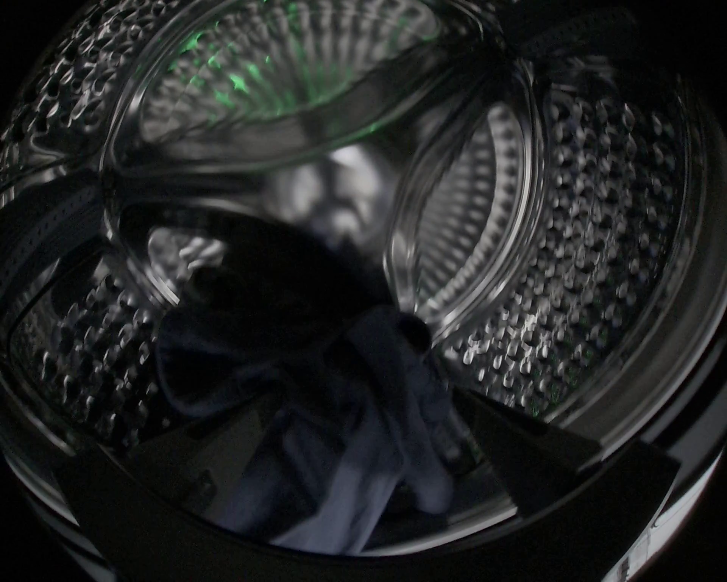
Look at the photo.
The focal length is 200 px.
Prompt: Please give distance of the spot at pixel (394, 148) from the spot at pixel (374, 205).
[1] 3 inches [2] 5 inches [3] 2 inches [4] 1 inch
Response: [3] 2 inches

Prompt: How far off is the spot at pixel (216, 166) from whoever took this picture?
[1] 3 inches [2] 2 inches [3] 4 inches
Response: [3] 4 inches

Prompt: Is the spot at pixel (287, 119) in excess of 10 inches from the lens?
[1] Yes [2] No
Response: [2] No

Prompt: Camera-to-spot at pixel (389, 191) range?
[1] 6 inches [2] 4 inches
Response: [1] 6 inches

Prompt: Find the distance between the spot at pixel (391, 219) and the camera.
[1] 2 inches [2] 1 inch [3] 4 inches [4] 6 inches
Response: [4] 6 inches

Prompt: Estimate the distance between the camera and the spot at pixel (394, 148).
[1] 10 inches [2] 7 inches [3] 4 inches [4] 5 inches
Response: [4] 5 inches

